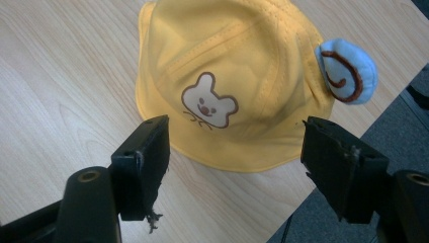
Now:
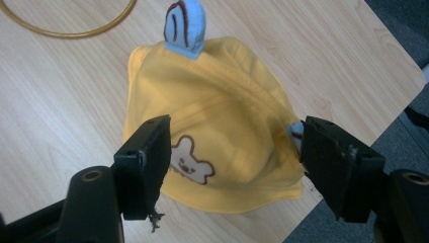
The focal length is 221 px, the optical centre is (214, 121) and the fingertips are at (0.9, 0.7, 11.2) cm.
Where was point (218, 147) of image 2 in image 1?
[240, 80]
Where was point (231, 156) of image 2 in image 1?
[255, 88]
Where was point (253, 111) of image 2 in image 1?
[281, 29]
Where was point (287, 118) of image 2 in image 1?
[316, 37]
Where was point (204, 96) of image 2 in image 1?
[225, 27]
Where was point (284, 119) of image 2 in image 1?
[313, 38]
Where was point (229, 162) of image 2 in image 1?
[253, 94]
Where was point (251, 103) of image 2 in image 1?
[279, 19]
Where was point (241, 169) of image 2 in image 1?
[267, 100]
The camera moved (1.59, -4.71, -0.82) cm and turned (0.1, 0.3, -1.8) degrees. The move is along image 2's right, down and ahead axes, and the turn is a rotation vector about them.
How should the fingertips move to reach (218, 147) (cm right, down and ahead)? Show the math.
In image 1: (240, 80)
Lens distortion: small
Corrected for the turn = (240, 80) rotated by (-0.1, -0.3, 1.8) degrees = (240, 81)
Shift in y = 81 - 147 = -66 px
Pixels from centre = 81 - 121 = -40 px
Depth = (focal length * move down - pixels from centre * move ahead) / shift = (221 * (-4.71) - (-40) * (-0.82)) / (-66) = (-1040.91 - 32.8) / (-66) = -1073.71 / (-66) = 16.3 cm
Right of the camera = (x - centre x) * depth / focal length = (218 - 214) * 16.3 / 221 = 0.3 cm
Down from the camera = (y - centre y) * depth / focal length = (147 - 121) * 16.3 / 221 = 1.9 cm
Offset = (right, down, depth) - fingertips = (0.3, 1.9, 16.3) - (0.9, 0.7, 11.2) = (-0.6, 1.2, 5.1) cm
Is that point where the fingertips would close? no
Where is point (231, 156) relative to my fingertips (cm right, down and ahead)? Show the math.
In image 1: (255, 88)
Lens distortion: small
Corrected for the turn = (255, 88) rotated by (-0.1, -0.3, 1.8) degrees = (255, 90)
Shift in y = 90 - 156 = -66 px
Pixels from centre = 90 - 121 = -31 px
Depth = (focal length * move down - pixels from centre * move ahead) / shift = (221 * (-4.71) - (-31) * (-0.82)) / (-66) = (-1040.91 - 25.42) / (-66) = -1066.33 / (-66) = 16.2 cm
Right of the camera = (x - centre x) * depth / focal length = (231 - 214) * 16.2 / 221 = 1.2 cm
Down from the camera = (y - centre y) * depth / focal length = (156 - 121) * 16.2 / 221 = 2.6 cm
Offset = (right, down, depth) - fingertips = (1.2, 2.6, 16.2) - (0.9, 0.7, 11.2) = (0.3, 1.9, 5.0) cm
Is that point where the fingertips would close? no
